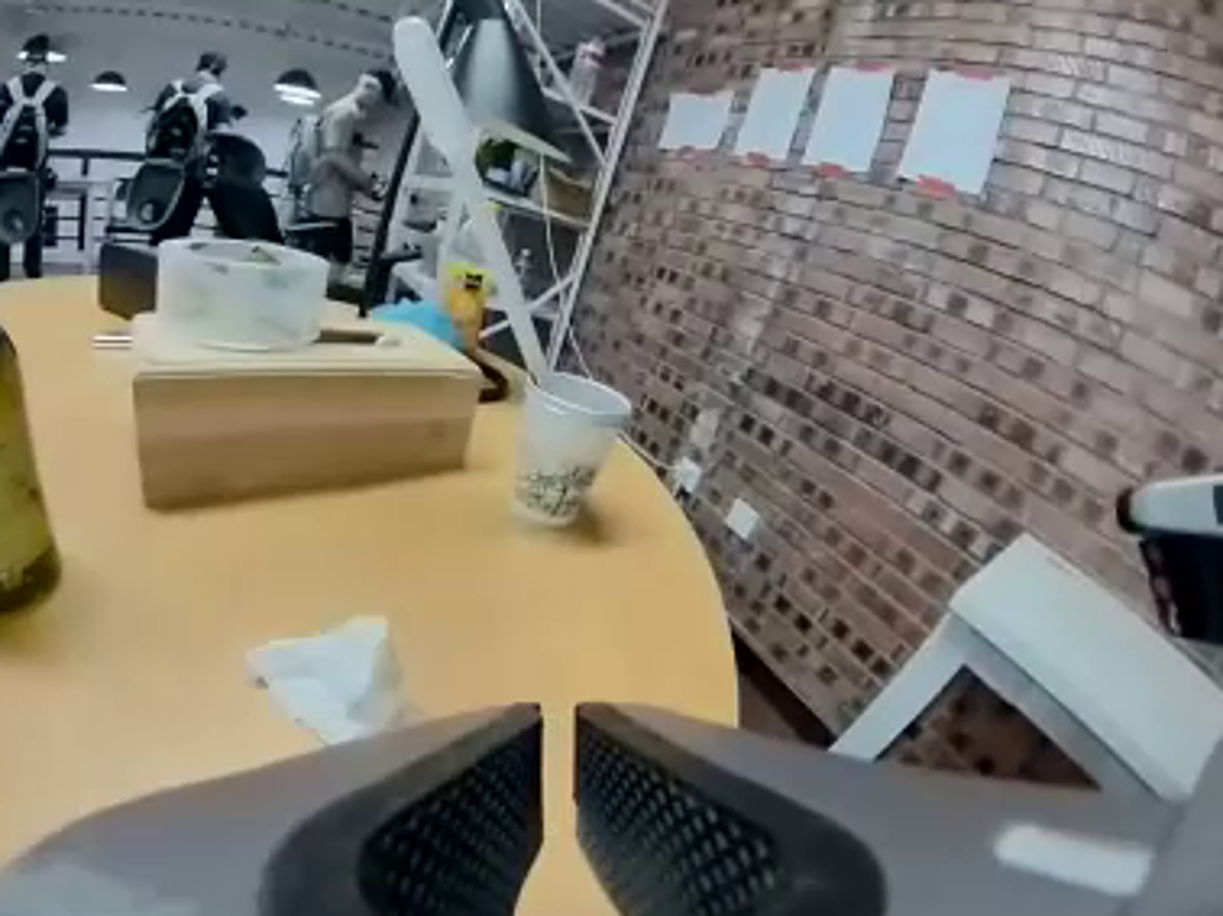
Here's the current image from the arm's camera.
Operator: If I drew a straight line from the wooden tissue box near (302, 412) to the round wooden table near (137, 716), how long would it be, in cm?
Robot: ~19.3 centimeters.
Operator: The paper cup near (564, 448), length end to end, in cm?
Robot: ~11.0 centimeters.
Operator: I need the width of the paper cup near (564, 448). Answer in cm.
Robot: ~6.2 centimeters.
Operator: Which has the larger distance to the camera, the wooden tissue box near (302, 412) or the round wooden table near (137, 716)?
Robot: The wooden tissue box.
